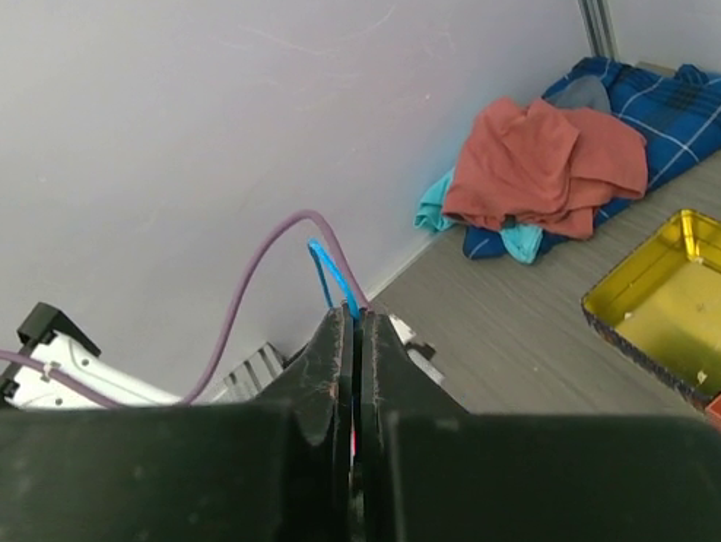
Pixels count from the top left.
distance from camera to the surface at (x=278, y=246)? Answer in a sentence. -> The range from the camera to the surface at (x=278, y=246) is 0.836 m.
As seen in the photo, which lies farther from the camera: the surface at (x=37, y=282) or the surface at (x=149, y=373)? Answer in a sentence. -> Looking at the surface at (x=37, y=282) and the surface at (x=149, y=373), the one further back is the surface at (x=149, y=373).
What distance is there between the surface at (x=428, y=190) and the surface at (x=231, y=84)? Answer in a sentence. -> The actual distance between the surface at (x=428, y=190) and the surface at (x=231, y=84) is close to 0.339 m.
Estimate how far from the lens the surface at (x=231, y=84) is. Answer in a sentence. -> The estimated depth of the surface at (x=231, y=84) from the camera is 0.689 m.
how far away is the surface at (x=428, y=190) from the camera in this shot
Answer in a sentence. -> The range from the camera to the surface at (x=428, y=190) is 0.878 m.
depth from camera for the surface at (x=137, y=78)
Answer in a sentence. -> Looking through the camera, the surface at (x=137, y=78) is about 0.639 m away.
